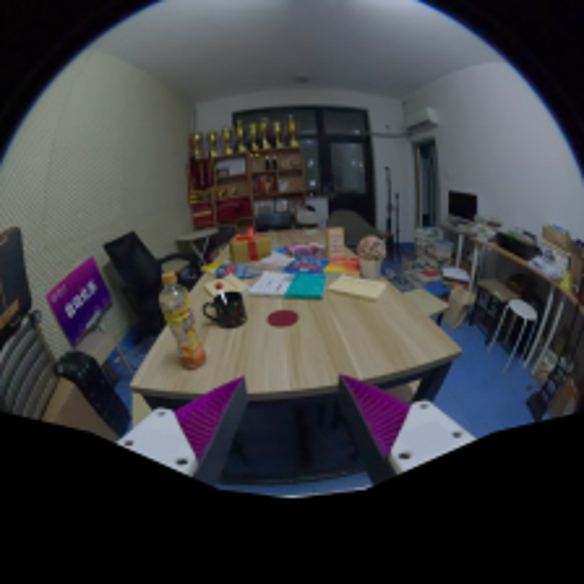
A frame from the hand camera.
Input: distance the dark mug at (225, 308) and the orange cap at (168, 277)
Report lengths in feet.
Output: 0.8 ft
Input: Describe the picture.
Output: A wide fisheye view over a gripper shows a wooden table holding a bottle, a mug, papers and other items, with a shelf topped by gold trophies behind it.
Input: is the dark mug at (225, 308) behind the orange cap at (168, 277) depth-wise
(yes/no)
Output: Yes
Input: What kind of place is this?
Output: It is a cluttered office or workroom with a blue floor.
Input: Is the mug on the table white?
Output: No, it's black.
